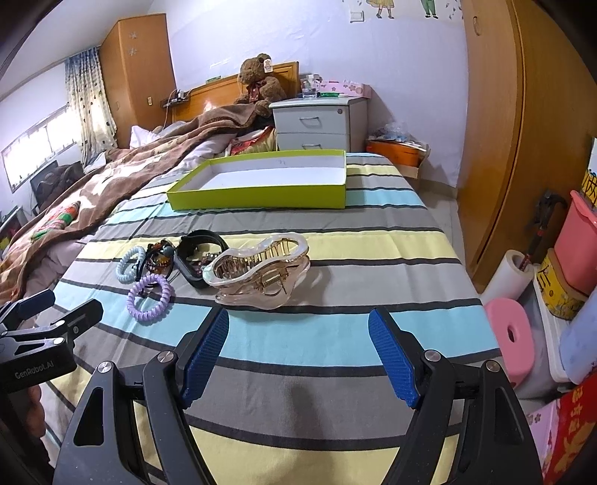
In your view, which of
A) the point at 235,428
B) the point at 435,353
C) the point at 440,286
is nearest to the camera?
the point at 435,353

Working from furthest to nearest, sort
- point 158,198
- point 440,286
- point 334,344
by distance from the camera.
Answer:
point 158,198, point 440,286, point 334,344

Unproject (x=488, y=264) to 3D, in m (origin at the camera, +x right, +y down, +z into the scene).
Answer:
(0.668, 0.048, 0.591)

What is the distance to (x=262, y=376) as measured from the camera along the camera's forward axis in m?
0.137

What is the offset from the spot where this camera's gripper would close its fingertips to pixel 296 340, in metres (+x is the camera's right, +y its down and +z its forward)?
(-0.002, 0.028, 0.027)

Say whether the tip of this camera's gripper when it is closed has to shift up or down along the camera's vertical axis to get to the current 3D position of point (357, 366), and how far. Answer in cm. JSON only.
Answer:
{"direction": "down", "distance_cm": 4.0}

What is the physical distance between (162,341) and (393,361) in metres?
0.176

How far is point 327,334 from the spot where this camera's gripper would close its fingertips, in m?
0.042

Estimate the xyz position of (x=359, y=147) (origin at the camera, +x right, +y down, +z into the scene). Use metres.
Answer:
(0.336, -0.553, 1.107)

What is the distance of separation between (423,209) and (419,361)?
25.1 cm

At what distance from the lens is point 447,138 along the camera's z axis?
1033 millimetres

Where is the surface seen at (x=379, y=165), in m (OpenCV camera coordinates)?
(0.153, -0.159, 0.386)

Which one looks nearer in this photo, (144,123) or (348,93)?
(348,93)

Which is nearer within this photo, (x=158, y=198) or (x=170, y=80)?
(x=158, y=198)

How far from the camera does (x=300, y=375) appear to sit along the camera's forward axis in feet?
0.446

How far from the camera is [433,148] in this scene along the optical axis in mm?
1116

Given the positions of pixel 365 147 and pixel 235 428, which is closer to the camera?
pixel 235 428

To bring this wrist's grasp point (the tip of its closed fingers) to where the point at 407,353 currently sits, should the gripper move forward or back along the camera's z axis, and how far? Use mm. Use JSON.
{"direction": "back", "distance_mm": 57}

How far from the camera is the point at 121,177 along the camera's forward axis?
0.723 m

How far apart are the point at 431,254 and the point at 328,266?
0.352 feet

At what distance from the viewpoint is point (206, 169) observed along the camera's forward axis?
0.418 metres

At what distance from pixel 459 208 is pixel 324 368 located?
131.6cm

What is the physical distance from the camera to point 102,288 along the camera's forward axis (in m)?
0.211

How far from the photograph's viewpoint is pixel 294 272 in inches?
7.29

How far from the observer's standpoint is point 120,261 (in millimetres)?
237

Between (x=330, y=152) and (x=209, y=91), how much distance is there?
1.792 metres

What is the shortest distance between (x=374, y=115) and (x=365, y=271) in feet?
4.373
